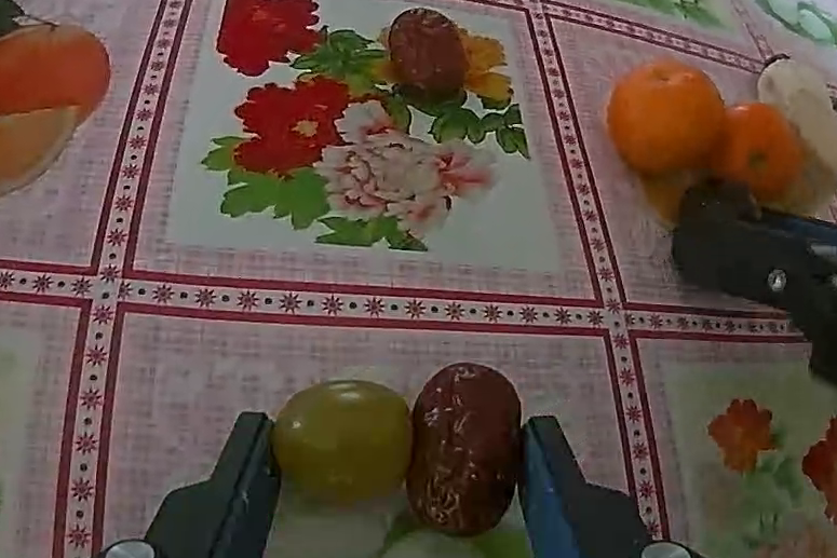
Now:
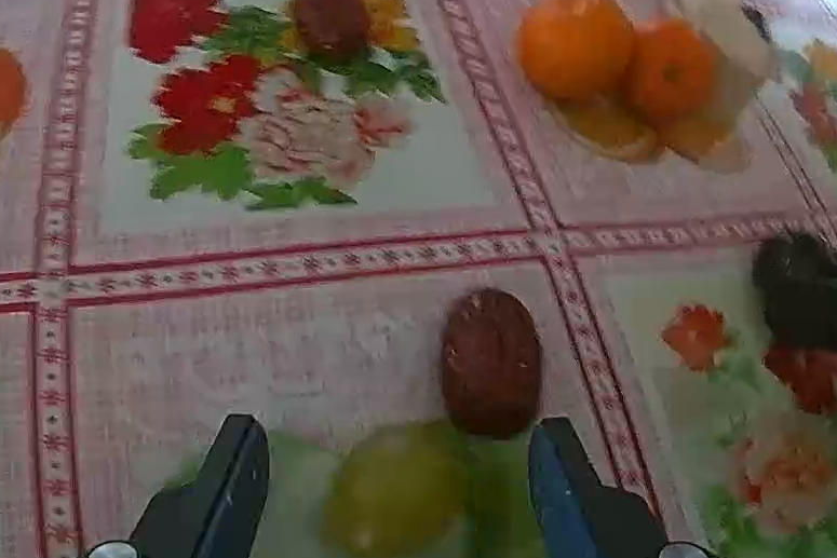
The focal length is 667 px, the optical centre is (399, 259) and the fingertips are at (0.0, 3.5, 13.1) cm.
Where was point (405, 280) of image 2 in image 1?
[465, 336]
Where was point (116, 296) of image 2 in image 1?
[171, 307]
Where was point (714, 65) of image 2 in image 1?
[798, 155]
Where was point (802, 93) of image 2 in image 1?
out of view
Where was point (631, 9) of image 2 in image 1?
[723, 86]
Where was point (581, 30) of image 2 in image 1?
[673, 102]
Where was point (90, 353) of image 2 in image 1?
[136, 360]
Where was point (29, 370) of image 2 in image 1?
[71, 367]
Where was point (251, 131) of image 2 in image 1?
[332, 159]
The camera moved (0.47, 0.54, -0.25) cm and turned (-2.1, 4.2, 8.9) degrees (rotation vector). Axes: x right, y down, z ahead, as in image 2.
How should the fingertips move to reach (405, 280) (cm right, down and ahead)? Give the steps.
In image 1: (465, 336)
Lens distortion: small
Without the rotation = (465, 336) rotated by (2.1, -4.2, -8.9) degrees = (425, 304)
Shift in y = 304 - 280 = 24 px
Pixels from centre = 304 - 259 = 45 px
Depth = (focal length × move down - pixels from centre × move ahead) / shift = (667 × 0.54 - 45 × (-0.25)) / 24 = (360.18 - (-11.25)) / 24 = 371.43 / 24 = 15.5 cm
Right of the camera = (x - centre x) × depth / focal length = (405 - 399) × 15.5 / 667 = 0.1 cm
Down from the camera = (y - centre y) × depth / focal length = (280 - 259) × 15.5 / 667 = 0.5 cm
From the fingertips = (right, down, depth) - fingertips = (0.1, 0.5, 15.5) - (0.0, 3.5, 13.1) = (0.1, -3.0, 2.4) cm
If I closed now, would that point be between the fingertips? no
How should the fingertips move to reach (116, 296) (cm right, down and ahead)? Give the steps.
In image 1: (171, 307)
Lens distortion: significant, but it mostly cancels in the depth
Without the rotation = (171, 307) rotated by (2.1, -4.2, -8.9) degrees = (125, 323)
Shift in y = 323 - 296 = 27 px
Pixels from centre = 323 - 259 = 64 px
Depth = (focal length × move down - pixels from centre × move ahead) / shift = (667 × 0.54 - 64 × (-0.25)) / 27 = (360.18 - (-16)) / 27 = 376.18 / 27 = 13.9 cm
Right of the camera ≈ -6.3 cm
Down from the camera ≈ 0.8 cm
From the fingertips = (right, down, depth) - fingertips = (-6.3, 0.8, 13.9) - (0.0, 3.5, 13.1) = (-6.3, -2.7, 0.8) cm
If I closed now, would that point be between the fingertips? no
